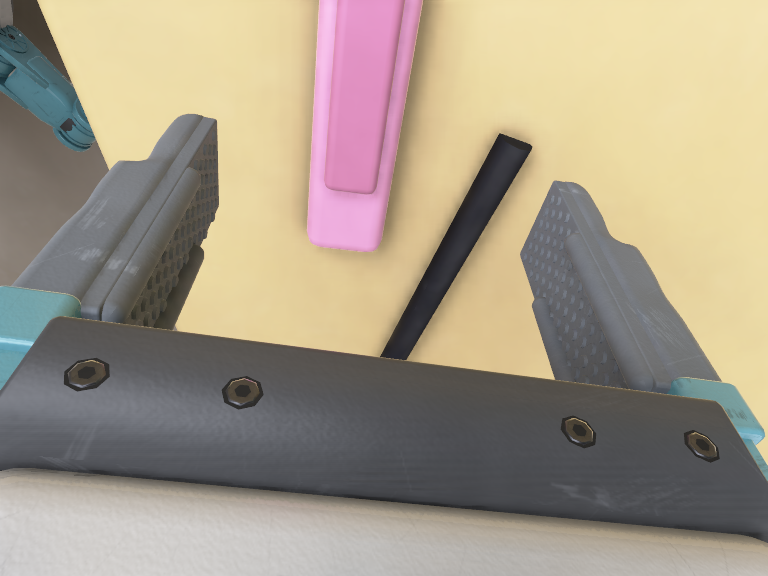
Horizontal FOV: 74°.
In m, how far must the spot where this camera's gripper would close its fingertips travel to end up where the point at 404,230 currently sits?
0.093

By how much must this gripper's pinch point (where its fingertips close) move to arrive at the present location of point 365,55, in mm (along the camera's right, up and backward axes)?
(-6, 51, -23)

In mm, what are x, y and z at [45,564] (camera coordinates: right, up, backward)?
(-29, -24, -44)

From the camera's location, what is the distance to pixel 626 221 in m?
0.240

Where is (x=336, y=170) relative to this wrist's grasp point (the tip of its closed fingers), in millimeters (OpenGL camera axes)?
(-19, 18, -51)

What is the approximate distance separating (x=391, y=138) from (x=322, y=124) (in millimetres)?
27

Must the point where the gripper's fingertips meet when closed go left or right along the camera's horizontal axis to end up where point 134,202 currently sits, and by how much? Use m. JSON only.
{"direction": "left", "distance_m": 0.049}

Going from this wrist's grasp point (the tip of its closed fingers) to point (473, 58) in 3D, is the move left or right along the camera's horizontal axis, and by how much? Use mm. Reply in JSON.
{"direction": "right", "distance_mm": 34}

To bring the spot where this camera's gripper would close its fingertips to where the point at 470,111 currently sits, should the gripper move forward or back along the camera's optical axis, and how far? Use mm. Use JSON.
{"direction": "forward", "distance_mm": 55}

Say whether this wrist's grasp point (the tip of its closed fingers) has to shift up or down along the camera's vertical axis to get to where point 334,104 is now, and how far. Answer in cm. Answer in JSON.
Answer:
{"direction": "up", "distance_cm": 3.8}

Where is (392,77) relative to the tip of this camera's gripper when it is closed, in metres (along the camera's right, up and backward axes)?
(0.003, 0.046, -0.029)

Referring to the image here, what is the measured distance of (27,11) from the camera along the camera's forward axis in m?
0.858

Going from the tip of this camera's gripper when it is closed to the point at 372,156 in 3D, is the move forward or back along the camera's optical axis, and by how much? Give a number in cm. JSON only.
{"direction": "forward", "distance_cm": 4.7}

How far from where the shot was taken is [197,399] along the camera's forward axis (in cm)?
5.9

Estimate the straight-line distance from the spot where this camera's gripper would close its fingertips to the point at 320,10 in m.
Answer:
0.072

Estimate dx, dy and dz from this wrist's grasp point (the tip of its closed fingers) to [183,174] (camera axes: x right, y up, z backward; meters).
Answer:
(-0.044, -0.003, 0.038)

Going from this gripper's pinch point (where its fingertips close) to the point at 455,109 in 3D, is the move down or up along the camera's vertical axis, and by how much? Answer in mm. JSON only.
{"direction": "up", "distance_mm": 44}

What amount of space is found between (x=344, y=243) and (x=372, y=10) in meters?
0.097

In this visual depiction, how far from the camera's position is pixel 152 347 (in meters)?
0.064

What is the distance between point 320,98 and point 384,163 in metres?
0.035
